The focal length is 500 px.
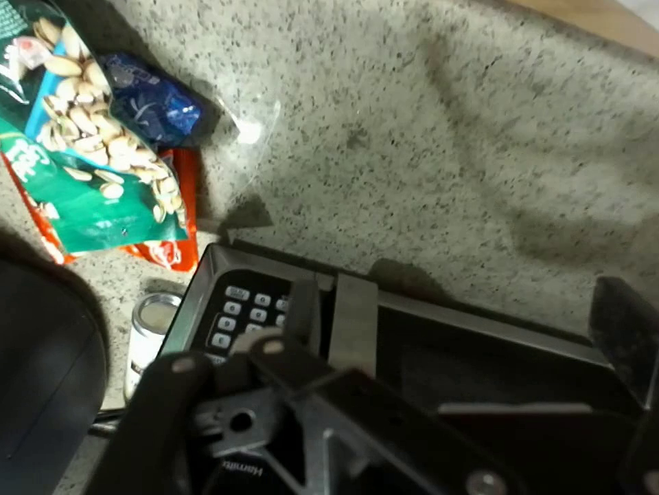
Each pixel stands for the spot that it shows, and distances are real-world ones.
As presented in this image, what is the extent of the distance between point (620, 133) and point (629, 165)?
29mm

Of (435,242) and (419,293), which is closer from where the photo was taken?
(435,242)

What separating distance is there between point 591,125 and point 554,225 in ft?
0.29

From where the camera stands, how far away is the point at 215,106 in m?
0.37

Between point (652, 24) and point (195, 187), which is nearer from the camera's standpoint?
point (652, 24)

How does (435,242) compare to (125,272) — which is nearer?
(435,242)

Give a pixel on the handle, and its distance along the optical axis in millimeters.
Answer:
(354, 324), 334 millimeters

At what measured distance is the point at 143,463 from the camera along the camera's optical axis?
8.2cm

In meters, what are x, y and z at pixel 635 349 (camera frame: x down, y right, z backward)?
(0.027, 0.082, -0.129)

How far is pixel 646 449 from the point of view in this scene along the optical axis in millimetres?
72

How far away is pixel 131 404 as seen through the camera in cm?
9.8

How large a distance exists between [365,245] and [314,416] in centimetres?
34.6

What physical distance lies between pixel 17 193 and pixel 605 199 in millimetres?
477

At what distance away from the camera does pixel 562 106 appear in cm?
34.0

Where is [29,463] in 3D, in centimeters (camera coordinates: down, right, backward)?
(17.4, -24.1, -42.5)

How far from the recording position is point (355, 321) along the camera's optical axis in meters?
0.34

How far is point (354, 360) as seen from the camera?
311 mm

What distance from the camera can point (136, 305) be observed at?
0.47 m
